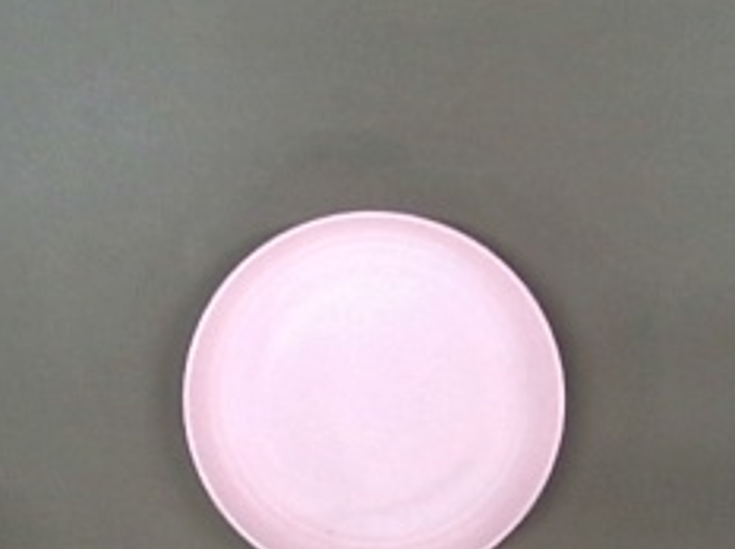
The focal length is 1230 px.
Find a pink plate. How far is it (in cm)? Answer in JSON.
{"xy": [376, 364], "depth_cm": 65.9}
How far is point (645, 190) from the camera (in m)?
0.653
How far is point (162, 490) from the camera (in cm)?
66.9
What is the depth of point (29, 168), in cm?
64.4
